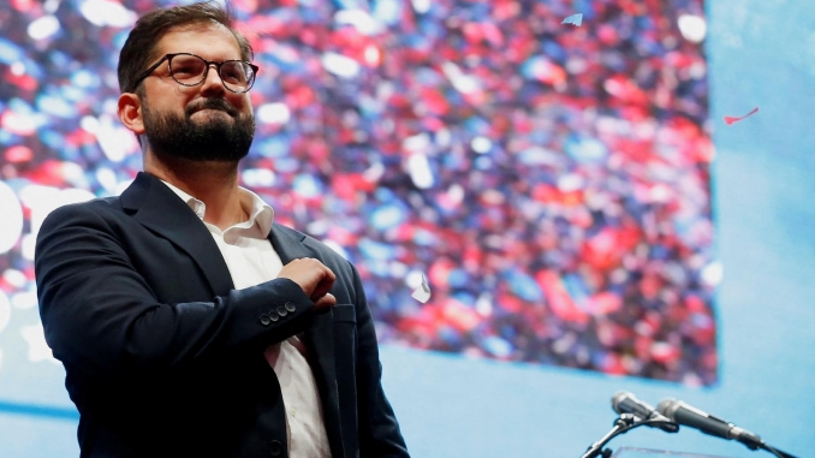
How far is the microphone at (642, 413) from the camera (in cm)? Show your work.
Edges: (611, 398), (678, 425)
Physical size parallel to the image plane ≈ 10.6 cm
Size in pixels = √((678 − 611)² + (425 − 398)²) = 72 px
Focal length ≈ 4730 px
Depth = focal length × physical size ÷ size in pixels = 4730 × 10.6 ÷ 72 = 696.4 cm
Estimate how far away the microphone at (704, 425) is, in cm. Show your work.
Edges: (658, 402), (760, 448)
Physical size parallel to the image plane ≈ 16.1 cm
Size in pixels = √((760 − 658)² + (448 − 402)²) = 112 px
Depth = focal length × physical size ÷ size in pixels = 4730 × 16.1 ÷ 112 = 679.9 cm
